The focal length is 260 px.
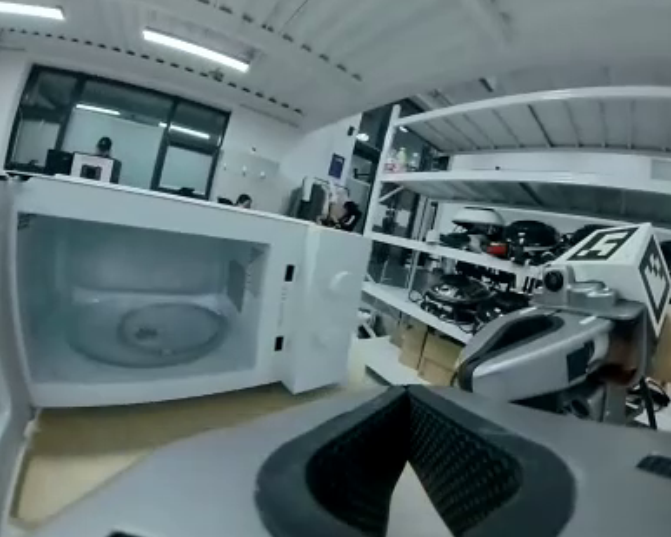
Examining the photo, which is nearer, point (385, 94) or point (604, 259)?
point (604, 259)

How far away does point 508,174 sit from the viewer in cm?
108.5

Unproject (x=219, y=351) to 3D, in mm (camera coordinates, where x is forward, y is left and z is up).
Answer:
(406, 184, -129)

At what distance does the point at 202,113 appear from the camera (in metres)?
4.28

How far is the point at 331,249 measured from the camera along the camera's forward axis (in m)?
0.38

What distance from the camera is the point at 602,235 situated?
0.565 feet

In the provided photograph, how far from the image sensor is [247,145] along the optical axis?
448.5cm

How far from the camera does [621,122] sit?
73.9cm

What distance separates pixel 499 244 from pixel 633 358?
1.14m

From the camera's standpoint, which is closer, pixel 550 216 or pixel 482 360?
pixel 482 360

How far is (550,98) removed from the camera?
34.67 inches

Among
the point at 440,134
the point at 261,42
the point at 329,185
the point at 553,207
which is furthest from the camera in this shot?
the point at 329,185

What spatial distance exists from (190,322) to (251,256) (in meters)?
0.19

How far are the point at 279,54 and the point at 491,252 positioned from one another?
3223 millimetres

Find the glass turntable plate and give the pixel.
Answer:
[153,332]

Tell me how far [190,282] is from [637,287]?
2.279ft

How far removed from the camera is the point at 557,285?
17.8 centimetres

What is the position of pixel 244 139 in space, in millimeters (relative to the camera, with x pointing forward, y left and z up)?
(4450, 1692, 2241)
